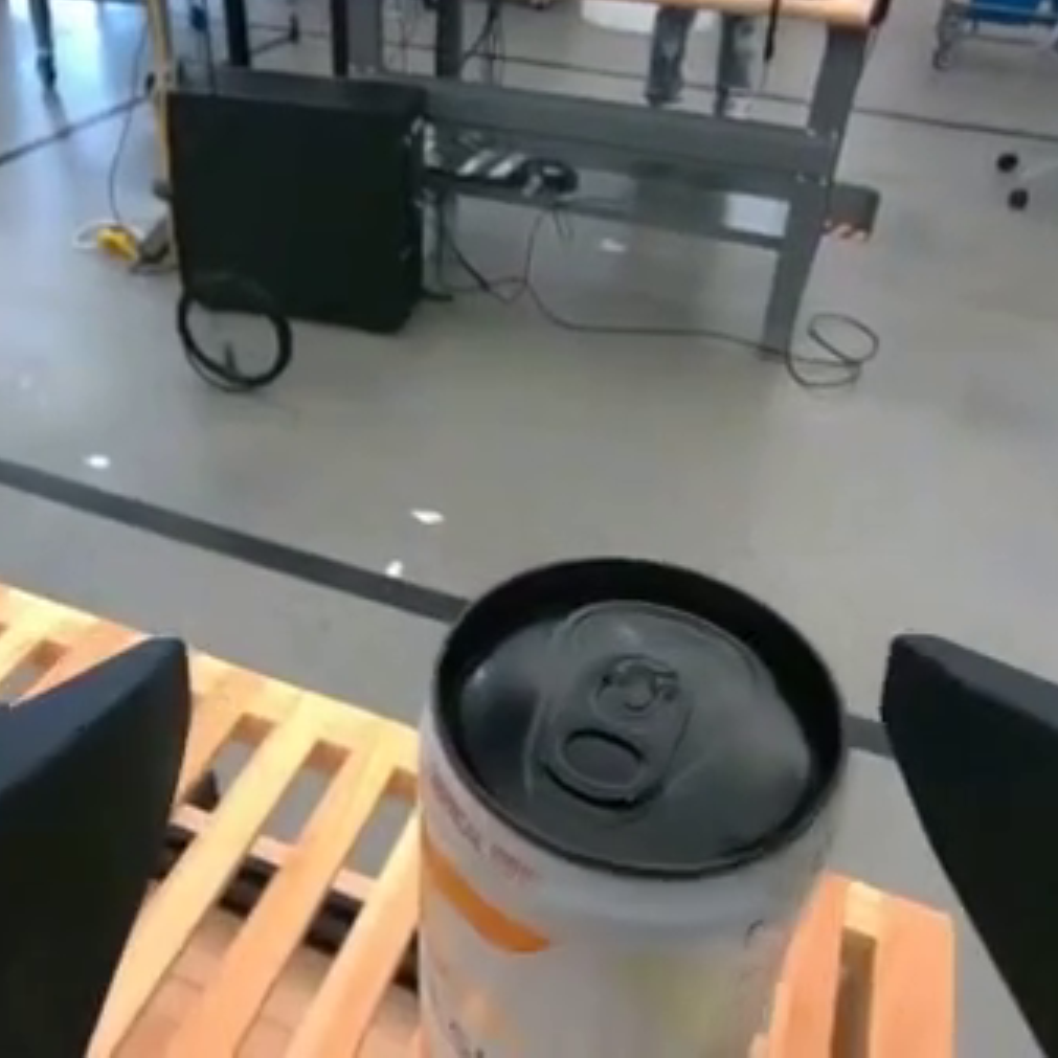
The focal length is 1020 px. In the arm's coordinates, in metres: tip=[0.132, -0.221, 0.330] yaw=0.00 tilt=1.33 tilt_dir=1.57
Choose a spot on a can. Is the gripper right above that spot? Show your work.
Can: pixel (632, 729)
Where the gripper would land: (538, 821)
Error right in the image ~ 0.013 m
Error up in the image ~ 0.014 m
Image right, in the arm's axes = (cos(yaw), sin(yaw)) = (cos(0.00), sin(0.00)) = (1.000, 0.000)
Image up, in the arm's axes = (-sin(yaw), cos(yaw)) = (0.000, 1.000)
Move = error right * image right + error up * image up = 0.013 * (1.000, 0.000) + 0.014 * (0.000, 1.000) = (0.013, 0.014) m
New position = tip + move = (0.132, -0.221) + (0.013, 0.014) = (0.145, -0.207) m
Length of the move = sqrt(0.013**2 + 0.014**2) = 0.019 m
Lined up (within 0.02 m)? 0.019 < 0.02, so yes
